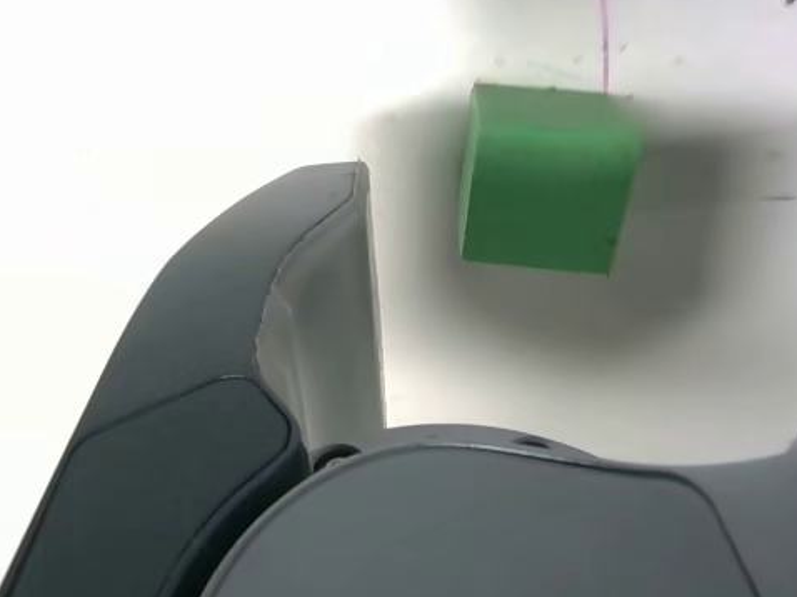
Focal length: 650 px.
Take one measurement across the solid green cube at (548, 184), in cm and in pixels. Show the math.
Real size ≈ 5.3 cm
Endpoints: (539, 269), (559, 88)
Size in the image = √((559 − 539)² + (269 − 88)²) = 182 px
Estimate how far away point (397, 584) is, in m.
0.05
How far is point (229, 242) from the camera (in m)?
0.10
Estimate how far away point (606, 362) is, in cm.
23.4
